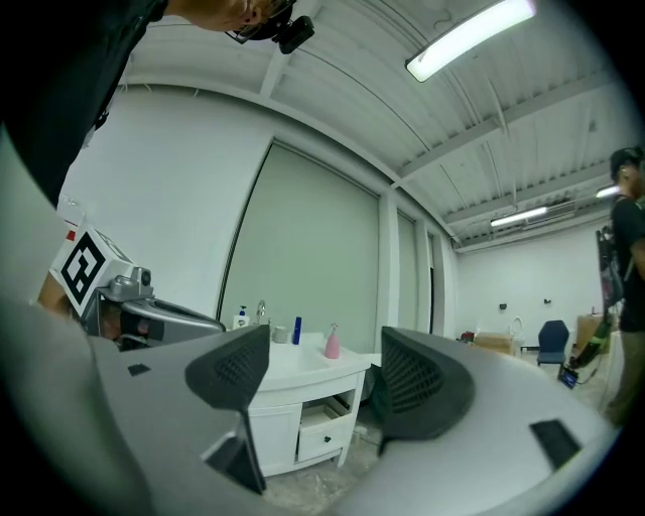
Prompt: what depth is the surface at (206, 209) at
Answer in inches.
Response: 31.5 in

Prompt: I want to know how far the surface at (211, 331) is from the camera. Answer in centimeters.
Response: 12.3 cm

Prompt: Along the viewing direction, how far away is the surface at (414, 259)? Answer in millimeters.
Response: 2241 mm

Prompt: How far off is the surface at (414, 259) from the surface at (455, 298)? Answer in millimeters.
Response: 1823 mm

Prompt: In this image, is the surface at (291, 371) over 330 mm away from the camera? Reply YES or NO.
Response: YES

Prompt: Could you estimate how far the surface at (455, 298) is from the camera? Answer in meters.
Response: 2.740 m

